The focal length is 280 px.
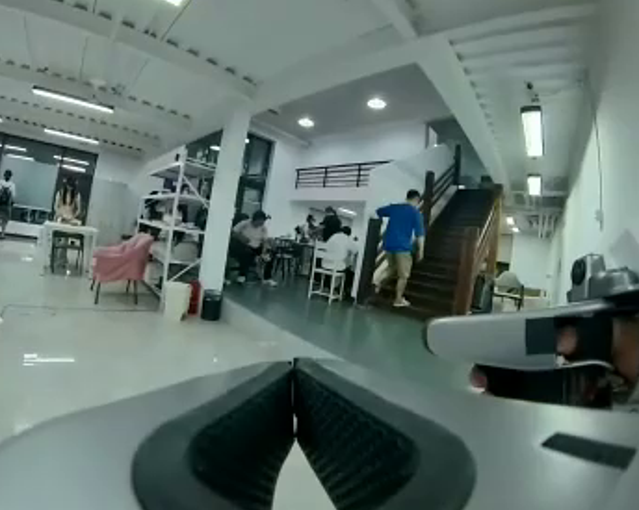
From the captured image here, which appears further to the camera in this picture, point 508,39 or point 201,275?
point 201,275

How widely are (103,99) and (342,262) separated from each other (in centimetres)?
438.9

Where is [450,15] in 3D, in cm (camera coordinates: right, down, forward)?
(95.0, -160.8, 145.6)

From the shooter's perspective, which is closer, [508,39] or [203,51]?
[508,39]

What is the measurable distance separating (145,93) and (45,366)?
373.4 cm

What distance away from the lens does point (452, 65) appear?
1954 mm

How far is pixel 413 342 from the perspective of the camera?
2.745 m

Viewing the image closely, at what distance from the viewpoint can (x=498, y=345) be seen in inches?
5.32

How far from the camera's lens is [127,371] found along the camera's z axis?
5.527 feet

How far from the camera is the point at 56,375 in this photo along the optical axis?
1.316m

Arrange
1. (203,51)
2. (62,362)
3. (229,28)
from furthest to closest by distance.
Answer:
1. (203,51)
2. (229,28)
3. (62,362)

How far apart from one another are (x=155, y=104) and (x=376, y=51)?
362.3 cm

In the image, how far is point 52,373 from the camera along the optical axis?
4.305 feet

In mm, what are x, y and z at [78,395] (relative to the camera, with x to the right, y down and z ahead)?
(-1385, 885, 1248)

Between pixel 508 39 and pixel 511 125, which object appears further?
pixel 511 125

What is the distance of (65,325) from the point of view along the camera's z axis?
1.964 m

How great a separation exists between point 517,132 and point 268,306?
3775 millimetres

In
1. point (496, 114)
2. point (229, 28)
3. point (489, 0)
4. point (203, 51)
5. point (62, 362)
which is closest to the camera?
point (489, 0)

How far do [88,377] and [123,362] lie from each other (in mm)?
329

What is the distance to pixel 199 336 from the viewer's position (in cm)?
262.0

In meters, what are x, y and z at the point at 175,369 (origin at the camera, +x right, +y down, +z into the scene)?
(-1.065, 0.898, 1.908)

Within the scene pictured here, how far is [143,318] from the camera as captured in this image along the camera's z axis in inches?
105.79

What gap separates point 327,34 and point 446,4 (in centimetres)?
99.8
